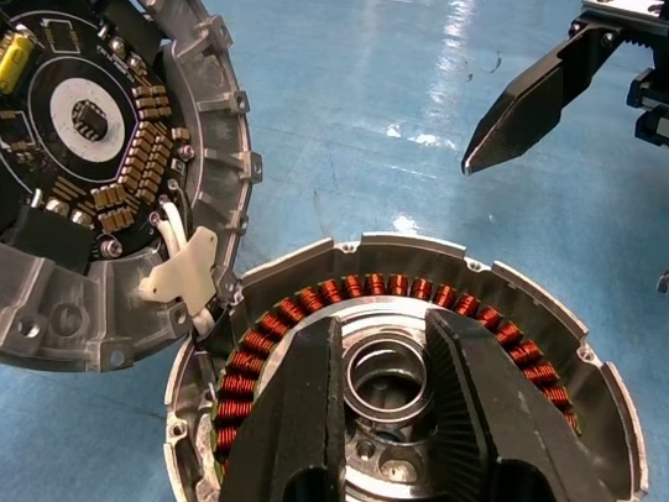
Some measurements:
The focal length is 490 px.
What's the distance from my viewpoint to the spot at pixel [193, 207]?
113 millimetres.
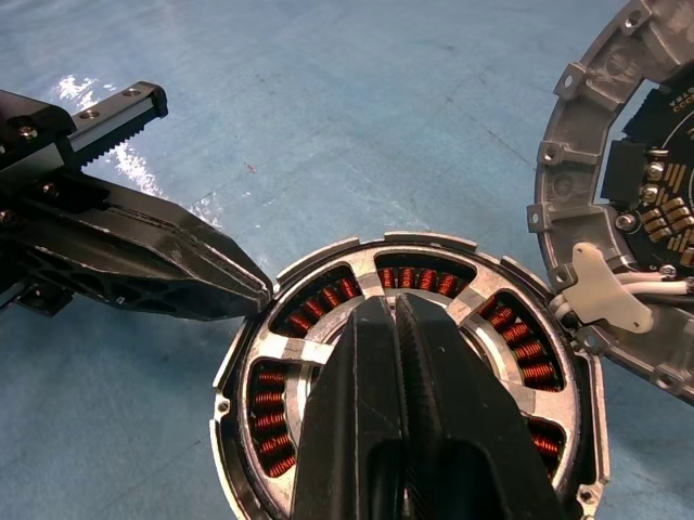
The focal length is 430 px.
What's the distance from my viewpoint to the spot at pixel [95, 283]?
112 millimetres.
